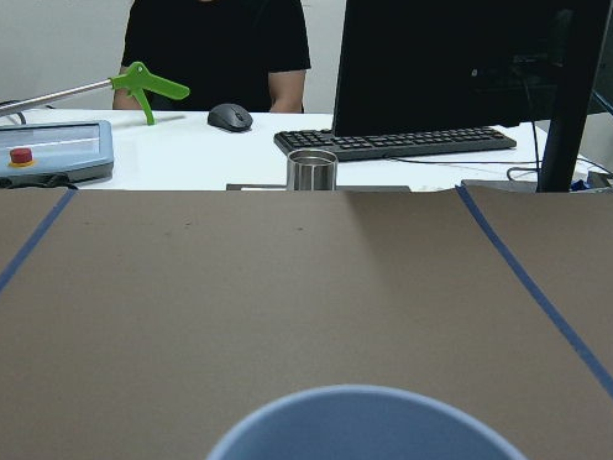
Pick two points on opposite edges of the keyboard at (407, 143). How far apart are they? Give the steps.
True size: about 45.1 cm
Endpoints: (278, 146), (514, 142)
Size in pixels = sqrt((514 - 278)^2 + (146 - 142)^2) = 236 px
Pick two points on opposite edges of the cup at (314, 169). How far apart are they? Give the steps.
True size: about 5.4 cm
Endpoints: (287, 169), (336, 169)
Size in pixels = 336 - 287 = 49 px
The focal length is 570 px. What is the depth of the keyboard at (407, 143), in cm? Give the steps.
Depth = focal length * true size / size in pixels = 570 * 45.1 / 236 = 108.9 cm
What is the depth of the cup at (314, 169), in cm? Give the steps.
Depth = focal length * true size / size in pixels = 570 * 5.4 / 49 = 62.8 cm
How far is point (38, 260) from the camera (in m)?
0.447
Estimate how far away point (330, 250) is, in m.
0.484
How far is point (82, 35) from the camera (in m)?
2.278
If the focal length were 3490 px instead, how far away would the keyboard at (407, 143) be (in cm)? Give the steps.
Depth = focal length * true size / size in pixels = 3490 * 45.1 / 236 = 666.9 cm
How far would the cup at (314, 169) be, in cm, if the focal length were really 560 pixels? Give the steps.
Depth = focal length * true size / size in pixels = 560 * 5.4 / 49 = 61.7 cm
